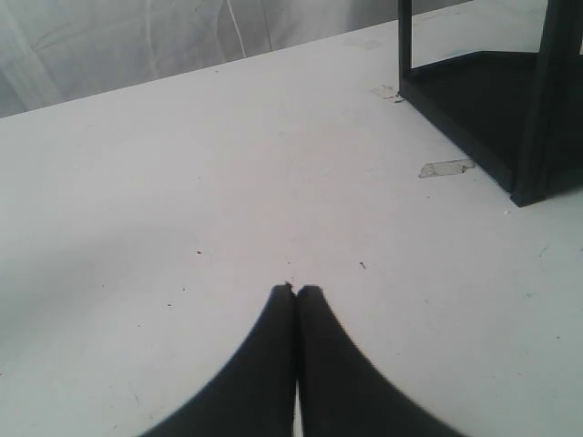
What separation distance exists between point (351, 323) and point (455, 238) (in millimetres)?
119

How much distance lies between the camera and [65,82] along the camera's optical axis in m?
0.825

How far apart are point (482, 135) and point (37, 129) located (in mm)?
629

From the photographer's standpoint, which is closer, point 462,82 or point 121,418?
point 121,418

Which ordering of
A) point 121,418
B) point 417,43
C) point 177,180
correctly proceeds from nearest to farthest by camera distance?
1. point 121,418
2. point 177,180
3. point 417,43

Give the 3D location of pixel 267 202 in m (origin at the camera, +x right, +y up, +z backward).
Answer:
(-0.022, -0.004, -0.445)

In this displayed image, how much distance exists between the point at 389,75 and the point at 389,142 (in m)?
0.198

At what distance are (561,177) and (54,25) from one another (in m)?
0.790

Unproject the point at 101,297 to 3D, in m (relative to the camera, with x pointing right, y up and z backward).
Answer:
(-0.156, -0.082, -0.374)

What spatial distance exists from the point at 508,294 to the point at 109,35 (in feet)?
2.525

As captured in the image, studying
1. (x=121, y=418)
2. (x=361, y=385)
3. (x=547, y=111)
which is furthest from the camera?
(x=547, y=111)

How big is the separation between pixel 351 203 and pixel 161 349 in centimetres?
20.8

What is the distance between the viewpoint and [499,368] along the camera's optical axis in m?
0.267

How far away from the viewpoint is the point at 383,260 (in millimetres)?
354

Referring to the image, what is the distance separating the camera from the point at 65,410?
29.2cm

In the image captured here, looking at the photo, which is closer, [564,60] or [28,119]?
[564,60]

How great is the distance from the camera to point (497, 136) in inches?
17.53

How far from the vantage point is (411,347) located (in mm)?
286

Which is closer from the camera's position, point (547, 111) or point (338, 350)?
point (338, 350)

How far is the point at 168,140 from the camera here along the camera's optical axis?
59.4cm

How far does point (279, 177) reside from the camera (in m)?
0.481

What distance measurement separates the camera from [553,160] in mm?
361

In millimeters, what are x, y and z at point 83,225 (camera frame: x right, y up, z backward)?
(-214, -28, -468)
